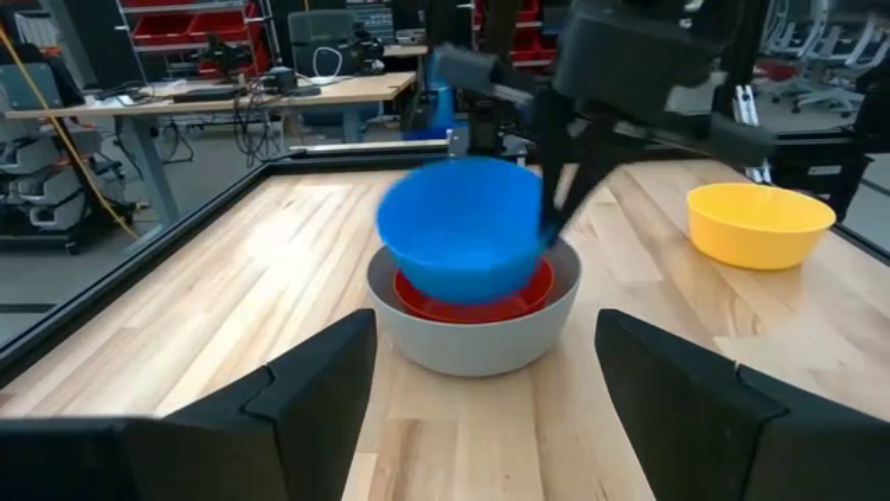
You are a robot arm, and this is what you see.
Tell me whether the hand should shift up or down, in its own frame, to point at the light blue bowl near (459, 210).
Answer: Down
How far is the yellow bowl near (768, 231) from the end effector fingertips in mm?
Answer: About 390 mm
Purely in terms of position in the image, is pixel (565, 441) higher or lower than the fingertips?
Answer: Lower
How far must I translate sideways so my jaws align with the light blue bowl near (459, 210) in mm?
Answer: Left: 2 mm
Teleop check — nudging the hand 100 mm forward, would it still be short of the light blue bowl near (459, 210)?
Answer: Yep
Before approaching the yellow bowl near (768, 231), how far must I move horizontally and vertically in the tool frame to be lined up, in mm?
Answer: Right: 268 mm / down: 59 mm
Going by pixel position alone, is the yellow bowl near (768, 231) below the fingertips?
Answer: Nope
